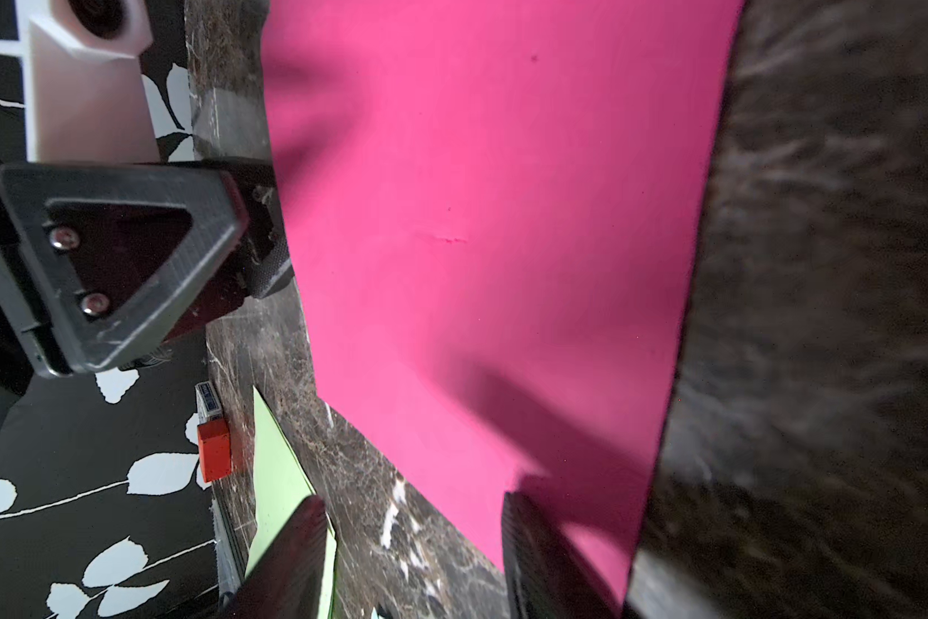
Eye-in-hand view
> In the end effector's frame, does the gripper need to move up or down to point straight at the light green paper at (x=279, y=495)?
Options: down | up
down
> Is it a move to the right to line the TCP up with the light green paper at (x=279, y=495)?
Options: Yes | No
No
